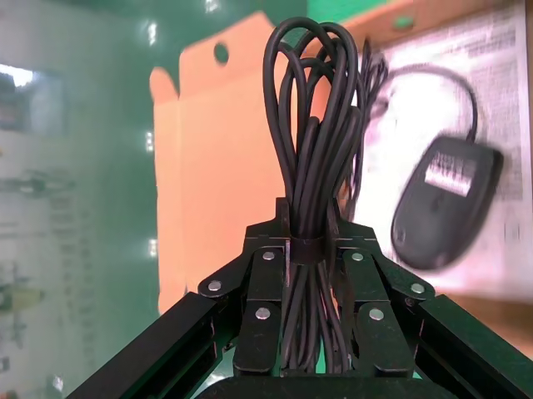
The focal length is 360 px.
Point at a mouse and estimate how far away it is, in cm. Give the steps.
Location: (441, 209)
Edge pixels: (418, 268), (470, 141)
Size in pixels = sqrt((470 - 418)^2 + (268 - 141)^2) = 137 px
True size: about 10.1 cm
Distance from the camera = focal length * true size / size in pixels = 360 * 10.1 / 137 = 26.5 cm
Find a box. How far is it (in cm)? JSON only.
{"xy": [219, 176], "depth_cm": 39.4}
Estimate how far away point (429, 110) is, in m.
0.277
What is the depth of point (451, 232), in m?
0.261
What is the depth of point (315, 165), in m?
0.149
